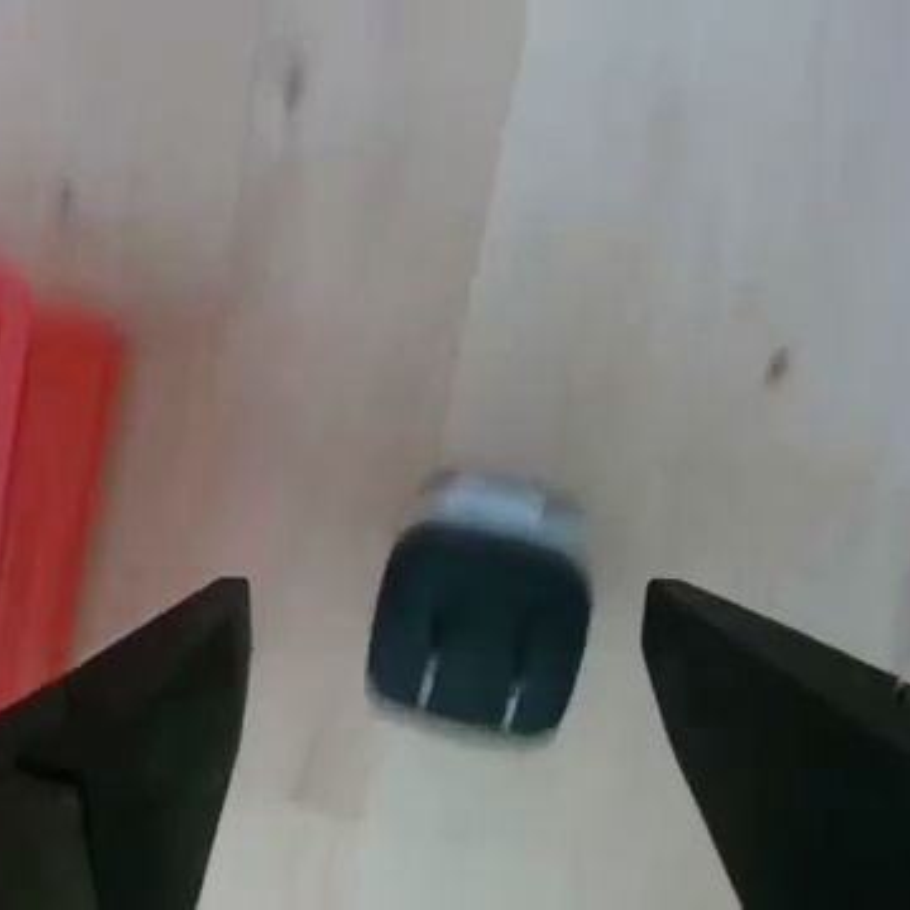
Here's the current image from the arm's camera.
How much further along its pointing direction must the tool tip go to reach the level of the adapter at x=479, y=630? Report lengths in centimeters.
Counting only the direction the gripper points, the adapter at x=479, y=630 is ahead of the jaw tips by 0.7 centimeters.
